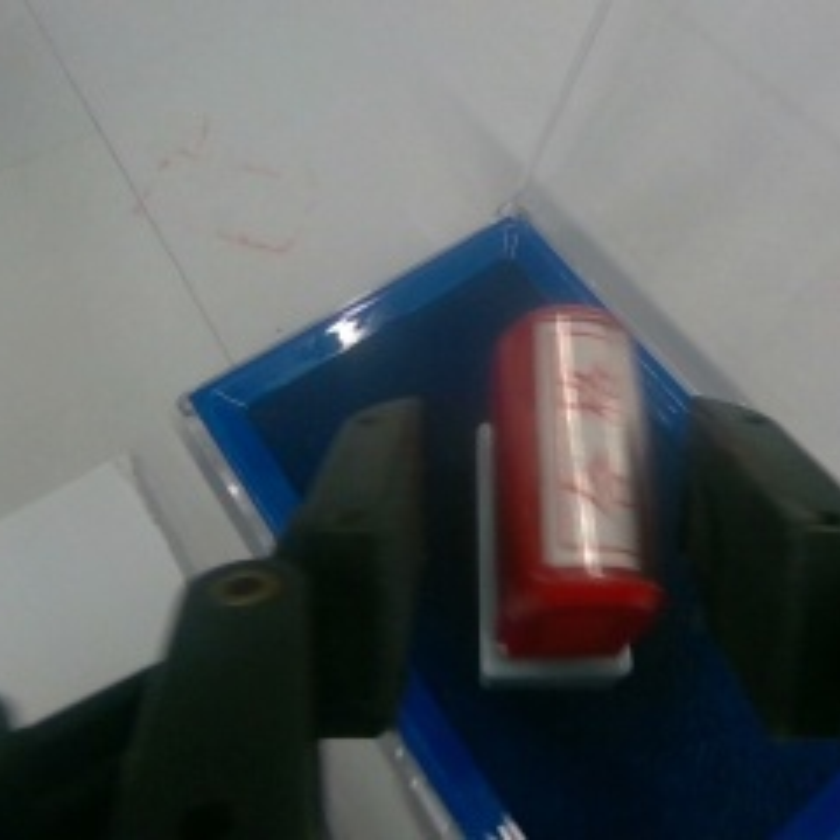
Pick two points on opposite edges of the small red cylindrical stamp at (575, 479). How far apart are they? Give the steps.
Physical size ≈ 5.4 cm
Endpoints: (572, 309), (580, 655)
Apparent size = √((580 − 572)² + (655 − 309)²) = 346 px
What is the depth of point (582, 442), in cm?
9.4
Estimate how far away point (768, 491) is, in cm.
7.9
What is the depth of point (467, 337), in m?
0.161
